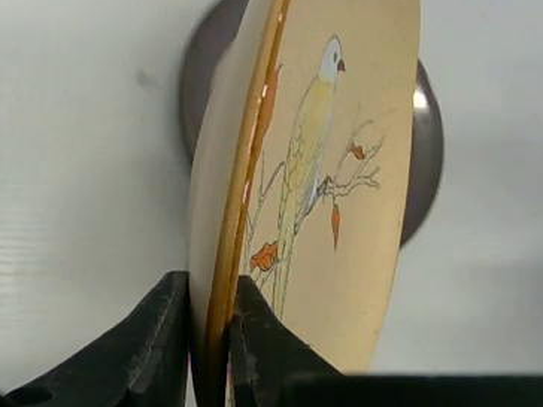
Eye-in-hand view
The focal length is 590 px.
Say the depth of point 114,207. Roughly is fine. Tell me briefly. I'd estimate 38 cm.
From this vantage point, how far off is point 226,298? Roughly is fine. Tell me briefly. That's 12 cm.
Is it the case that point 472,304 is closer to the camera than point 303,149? no
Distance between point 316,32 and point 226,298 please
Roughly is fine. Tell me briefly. The distance is about 10 cm.
